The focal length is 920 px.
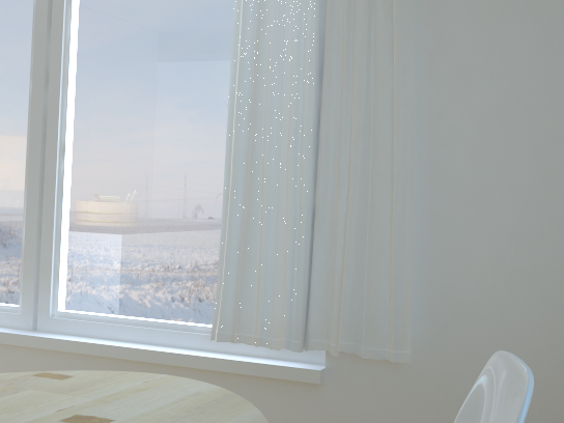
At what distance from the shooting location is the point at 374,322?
325 cm

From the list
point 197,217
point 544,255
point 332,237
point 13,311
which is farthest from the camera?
point 13,311

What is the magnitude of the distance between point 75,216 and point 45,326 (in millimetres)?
489

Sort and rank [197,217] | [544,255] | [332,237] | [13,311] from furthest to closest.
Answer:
[13,311] → [197,217] → [332,237] → [544,255]

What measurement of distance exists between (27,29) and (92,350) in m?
1.46

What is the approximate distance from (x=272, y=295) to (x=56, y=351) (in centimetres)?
108

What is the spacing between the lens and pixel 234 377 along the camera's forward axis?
11.7 ft

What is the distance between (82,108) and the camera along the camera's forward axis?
3.94 meters

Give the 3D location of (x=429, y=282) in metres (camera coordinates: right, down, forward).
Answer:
(0.52, 0.25, 3.26)

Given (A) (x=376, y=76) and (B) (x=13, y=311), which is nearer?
(A) (x=376, y=76)

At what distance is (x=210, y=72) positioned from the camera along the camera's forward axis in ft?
12.1

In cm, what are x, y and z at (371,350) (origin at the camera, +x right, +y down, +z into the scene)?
(31, 48, 324)

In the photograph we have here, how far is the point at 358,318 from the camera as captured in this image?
10.7 feet

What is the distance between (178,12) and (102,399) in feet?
7.04

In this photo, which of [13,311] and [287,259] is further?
[13,311]

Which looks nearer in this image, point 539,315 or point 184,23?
point 539,315

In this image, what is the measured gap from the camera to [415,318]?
3.28 meters

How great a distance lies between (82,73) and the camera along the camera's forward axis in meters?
3.94

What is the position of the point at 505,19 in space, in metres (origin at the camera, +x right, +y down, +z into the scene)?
(0.77, -0.66, 3.14)

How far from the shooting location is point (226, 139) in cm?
354

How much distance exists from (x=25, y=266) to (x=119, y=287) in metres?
0.47

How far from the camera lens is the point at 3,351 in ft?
13.1

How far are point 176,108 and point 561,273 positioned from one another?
5.40 feet
